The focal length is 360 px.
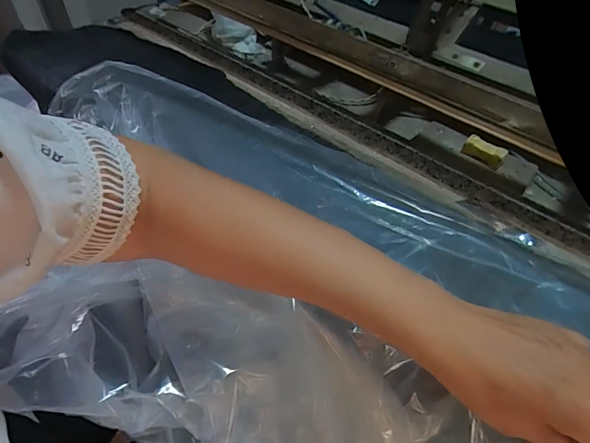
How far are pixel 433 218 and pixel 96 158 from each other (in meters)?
0.331

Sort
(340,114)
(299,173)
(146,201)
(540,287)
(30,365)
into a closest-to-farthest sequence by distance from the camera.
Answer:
(146,201) < (30,365) < (540,287) < (299,173) < (340,114)

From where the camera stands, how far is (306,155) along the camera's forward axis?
420 mm

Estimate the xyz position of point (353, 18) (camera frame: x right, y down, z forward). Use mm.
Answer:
(98, -338, 604)

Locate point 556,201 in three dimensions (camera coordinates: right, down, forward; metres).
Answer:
(0.317, -0.024, 0.439)

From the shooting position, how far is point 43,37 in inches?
22.62

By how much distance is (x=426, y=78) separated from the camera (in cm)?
39.8

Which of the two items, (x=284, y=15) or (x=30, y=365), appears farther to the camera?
(x=284, y=15)

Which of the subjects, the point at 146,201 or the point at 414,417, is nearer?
the point at 146,201

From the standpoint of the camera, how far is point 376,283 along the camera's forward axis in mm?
226

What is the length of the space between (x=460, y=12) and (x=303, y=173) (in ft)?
1.249

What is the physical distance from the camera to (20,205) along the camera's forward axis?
0.620 ft

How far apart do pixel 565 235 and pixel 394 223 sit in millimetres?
182

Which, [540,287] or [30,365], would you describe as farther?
[540,287]

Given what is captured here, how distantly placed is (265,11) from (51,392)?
18.46 inches

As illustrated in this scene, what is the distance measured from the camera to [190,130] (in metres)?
0.462

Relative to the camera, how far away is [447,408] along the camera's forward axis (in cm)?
28.0

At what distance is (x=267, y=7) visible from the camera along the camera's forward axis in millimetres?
472

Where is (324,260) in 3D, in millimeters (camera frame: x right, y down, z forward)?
(19, 25, 234)

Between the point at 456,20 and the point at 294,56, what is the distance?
10.03 inches

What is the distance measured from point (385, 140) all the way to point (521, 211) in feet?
0.576

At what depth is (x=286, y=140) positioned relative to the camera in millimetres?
422

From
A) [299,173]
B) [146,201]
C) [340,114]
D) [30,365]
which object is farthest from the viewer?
[340,114]
